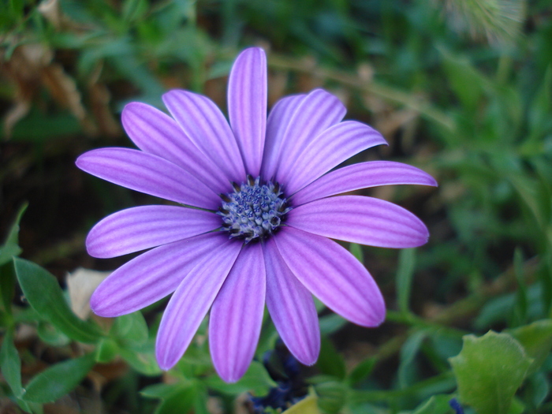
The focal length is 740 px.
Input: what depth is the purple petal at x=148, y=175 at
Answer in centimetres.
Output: The z-distance from the camera to the purple petal at x=148, y=175 is 12.7 cm.
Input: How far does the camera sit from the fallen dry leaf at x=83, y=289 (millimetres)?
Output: The fallen dry leaf at x=83, y=289 is at a depth of 138 mm.
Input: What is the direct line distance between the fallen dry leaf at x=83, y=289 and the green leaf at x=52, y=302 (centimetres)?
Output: In the real scene, the fallen dry leaf at x=83, y=289 and the green leaf at x=52, y=302 are separated by 0.8 cm, point to point.
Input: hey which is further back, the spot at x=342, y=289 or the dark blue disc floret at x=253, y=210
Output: As for the spot at x=342, y=289 and the dark blue disc floret at x=253, y=210, the farther away is the dark blue disc floret at x=253, y=210.
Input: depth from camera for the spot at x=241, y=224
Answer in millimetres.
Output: The z-distance from the camera to the spot at x=241, y=224 is 137 mm.
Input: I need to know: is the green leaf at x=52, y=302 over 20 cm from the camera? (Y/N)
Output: N
